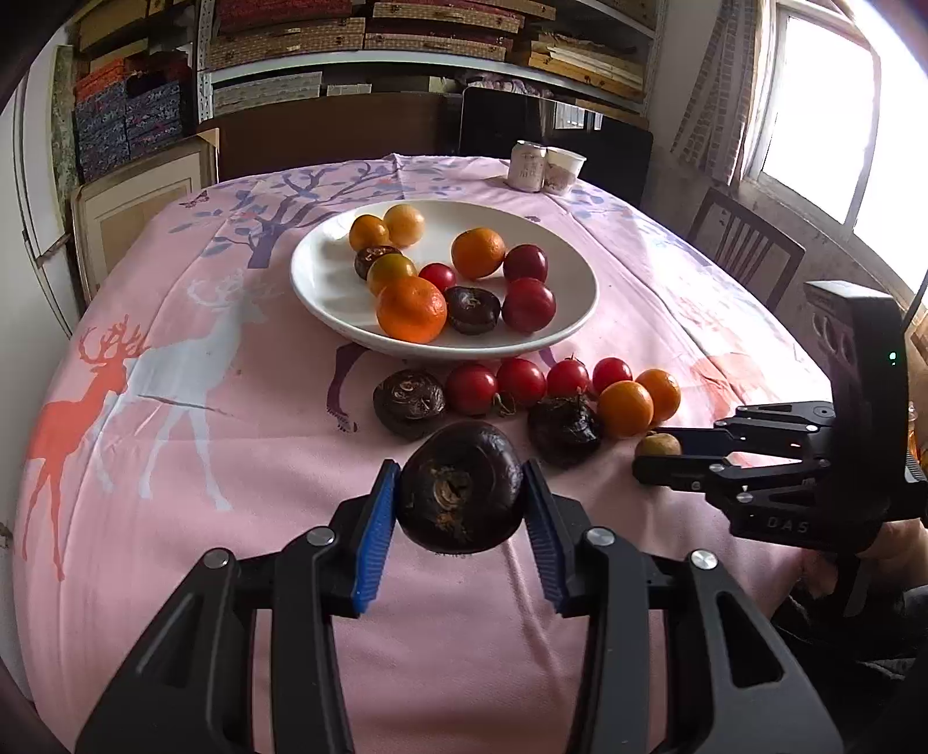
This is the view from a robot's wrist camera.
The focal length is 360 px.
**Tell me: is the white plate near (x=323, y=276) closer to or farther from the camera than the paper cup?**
Closer.

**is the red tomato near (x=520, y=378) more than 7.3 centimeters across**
No.

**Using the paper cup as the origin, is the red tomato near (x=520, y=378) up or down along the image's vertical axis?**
Down.

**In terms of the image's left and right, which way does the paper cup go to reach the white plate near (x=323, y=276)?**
Left.

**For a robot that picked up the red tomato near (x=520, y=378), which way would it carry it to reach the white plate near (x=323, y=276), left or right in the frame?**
Left.

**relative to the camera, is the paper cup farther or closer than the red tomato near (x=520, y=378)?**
Farther.

